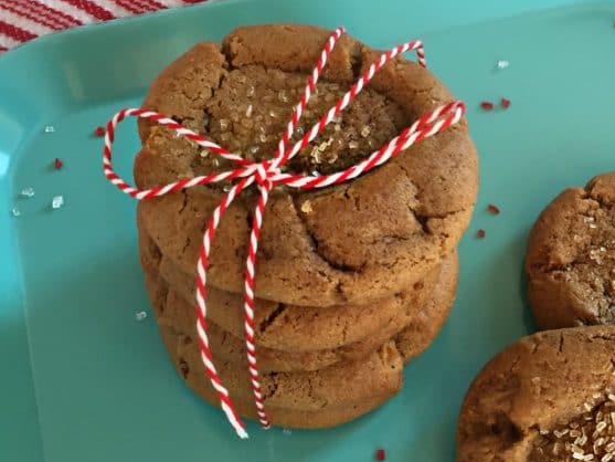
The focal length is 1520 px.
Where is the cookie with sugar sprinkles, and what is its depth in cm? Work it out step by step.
Pixel: (318, 221)
Edges: (141, 123), (467, 218)
Apparent span = √((467 − 141)² + (218 − 123)²) = 340 px
Actual span ≈ 7.6 cm
Depth = focal length × actual span / apparent span = 1520 × 7.6 / 340 = 34.0 cm
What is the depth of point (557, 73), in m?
0.440
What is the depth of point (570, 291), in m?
0.374
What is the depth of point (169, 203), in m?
0.333
